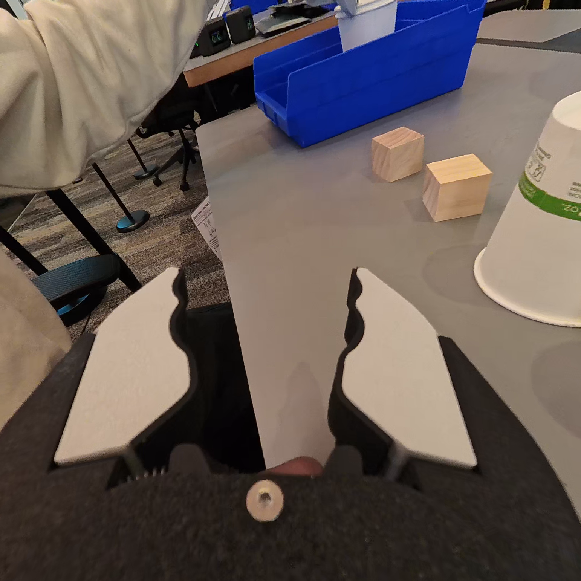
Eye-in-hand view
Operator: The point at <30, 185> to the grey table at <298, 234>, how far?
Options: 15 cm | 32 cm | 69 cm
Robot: 32 cm
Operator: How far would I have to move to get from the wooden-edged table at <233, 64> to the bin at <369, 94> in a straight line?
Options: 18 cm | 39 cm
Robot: 39 cm
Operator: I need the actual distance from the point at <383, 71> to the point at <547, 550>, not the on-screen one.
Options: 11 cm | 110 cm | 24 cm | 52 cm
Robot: 52 cm
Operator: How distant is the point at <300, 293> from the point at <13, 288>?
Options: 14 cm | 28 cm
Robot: 28 cm
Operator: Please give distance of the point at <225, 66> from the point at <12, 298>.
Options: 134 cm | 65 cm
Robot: 65 cm
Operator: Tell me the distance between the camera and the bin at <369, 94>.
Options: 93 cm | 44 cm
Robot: 44 cm
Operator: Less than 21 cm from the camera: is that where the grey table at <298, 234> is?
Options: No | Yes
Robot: No
